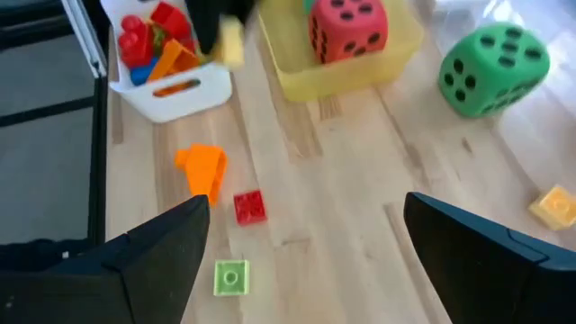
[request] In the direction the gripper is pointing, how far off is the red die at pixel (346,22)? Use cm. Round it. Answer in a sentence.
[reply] To be level with the red die at pixel (346,22), the gripper must still advance 28 cm.
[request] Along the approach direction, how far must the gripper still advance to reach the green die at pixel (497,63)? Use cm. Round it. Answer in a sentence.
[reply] The green die at pixel (497,63) lies ahead of the gripper tips, along the gripper axis, by 23 cm.
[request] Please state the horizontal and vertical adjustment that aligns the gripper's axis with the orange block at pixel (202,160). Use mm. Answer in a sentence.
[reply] The in-plane displacement from the gripper axis to the orange block at pixel (202,160) amounts to 106 mm left and 63 mm down.
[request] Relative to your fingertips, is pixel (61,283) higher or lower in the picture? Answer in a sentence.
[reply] In the picture, pixel (61,283) appears lower than the fingertips.
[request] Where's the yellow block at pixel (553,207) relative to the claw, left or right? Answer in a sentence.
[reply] The yellow block at pixel (553,207) is positioned to the gripper's right.
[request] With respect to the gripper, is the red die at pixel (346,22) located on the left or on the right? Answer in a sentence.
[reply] With the gripper as reference, the red die at pixel (346,22) sits to the right.
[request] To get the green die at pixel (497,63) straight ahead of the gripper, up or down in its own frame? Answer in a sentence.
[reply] To aim directly at the green die at pixel (497,63), the end effector must shift, in its own frame, up.
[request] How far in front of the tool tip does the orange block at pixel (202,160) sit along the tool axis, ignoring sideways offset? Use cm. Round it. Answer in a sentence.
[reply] The remaining forward travel before the fingers are even with the orange block at pixel (202,160) is 22 cm.
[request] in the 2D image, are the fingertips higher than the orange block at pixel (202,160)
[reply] No.
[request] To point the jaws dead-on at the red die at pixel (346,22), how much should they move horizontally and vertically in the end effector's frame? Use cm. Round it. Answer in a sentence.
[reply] The alignment correction needed for the red die at pixel (346,22) in the gripper's frame is 6 cm right and 9 cm up.
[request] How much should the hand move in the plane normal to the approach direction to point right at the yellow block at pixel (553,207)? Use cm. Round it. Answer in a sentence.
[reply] The sideways and vertical offset from the gripper's axis to the yellow block at pixel (553,207) is 26 cm right and 9 cm down.
